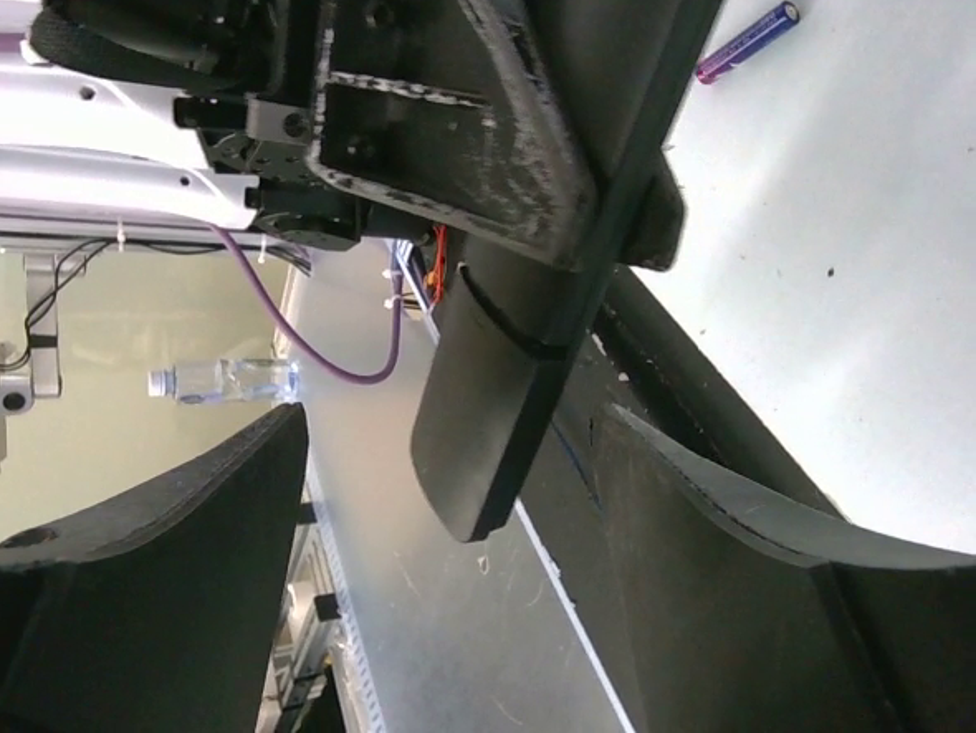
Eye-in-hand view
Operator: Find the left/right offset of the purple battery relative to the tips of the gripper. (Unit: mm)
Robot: right: 126
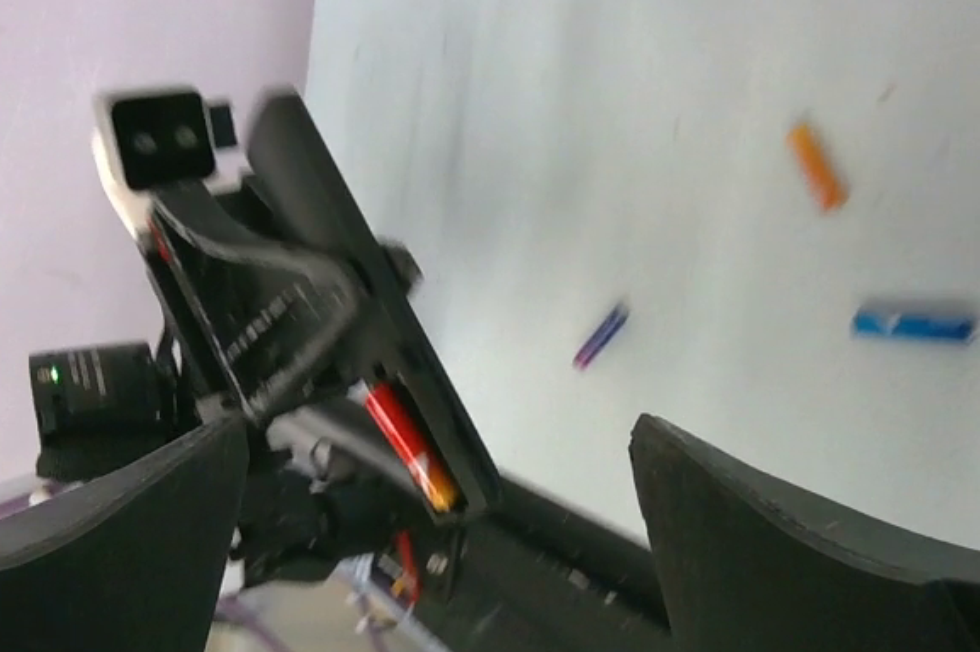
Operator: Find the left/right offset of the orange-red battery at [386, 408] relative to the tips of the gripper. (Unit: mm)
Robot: left: 17
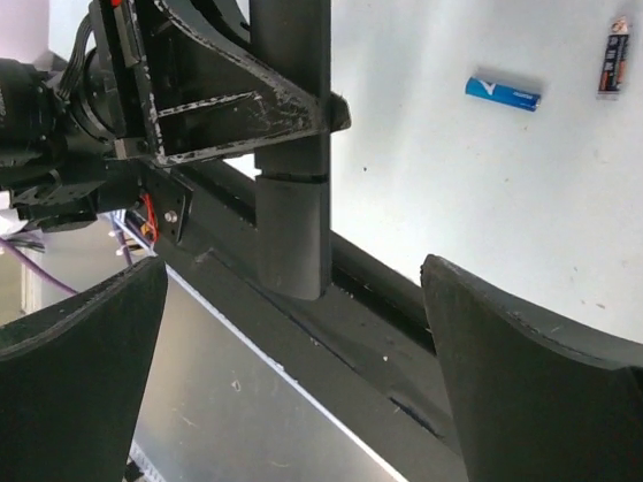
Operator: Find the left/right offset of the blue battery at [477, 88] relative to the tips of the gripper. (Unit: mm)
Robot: right: 112
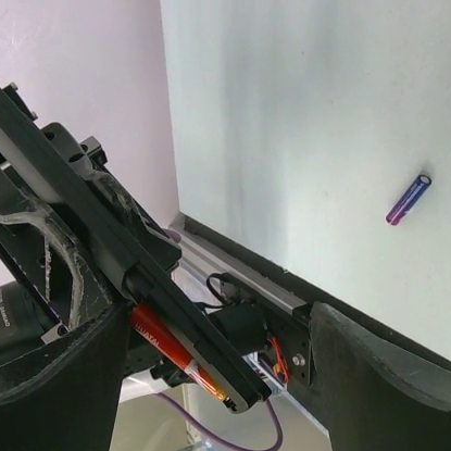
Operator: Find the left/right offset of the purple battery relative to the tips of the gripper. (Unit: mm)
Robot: right: 135
